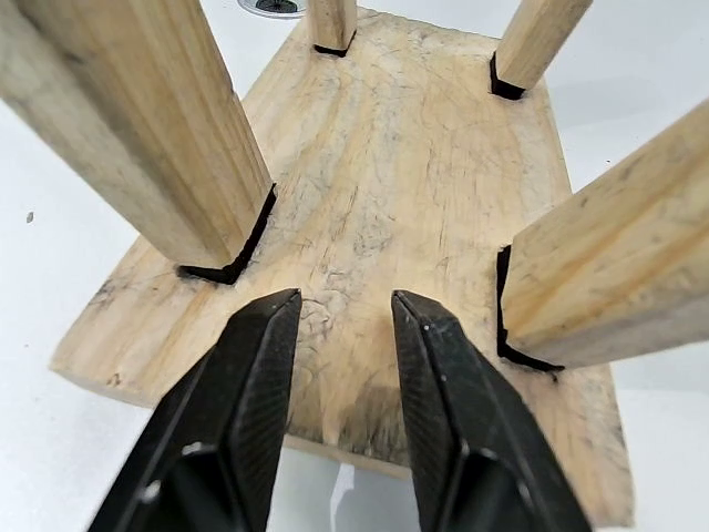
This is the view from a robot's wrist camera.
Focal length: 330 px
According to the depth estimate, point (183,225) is 0.09 m from the camera.
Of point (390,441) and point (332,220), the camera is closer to point (390,441).
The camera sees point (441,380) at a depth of 0.06 m.
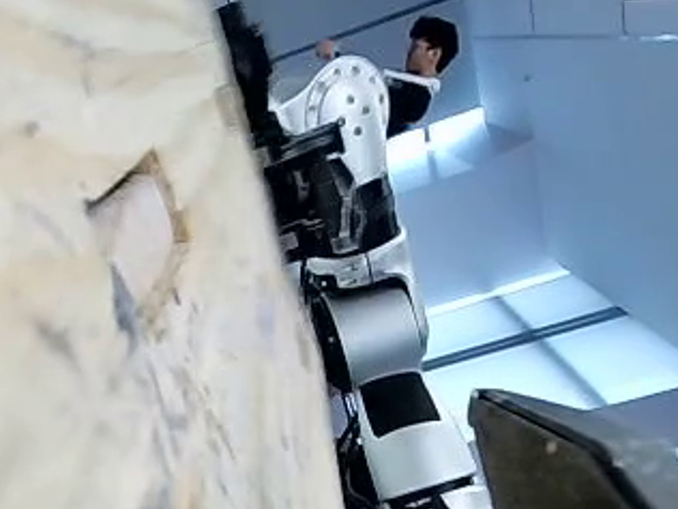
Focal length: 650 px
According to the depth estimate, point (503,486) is 0.09 m from the camera.
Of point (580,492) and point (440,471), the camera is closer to point (580,492).
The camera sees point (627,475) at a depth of 0.07 m.
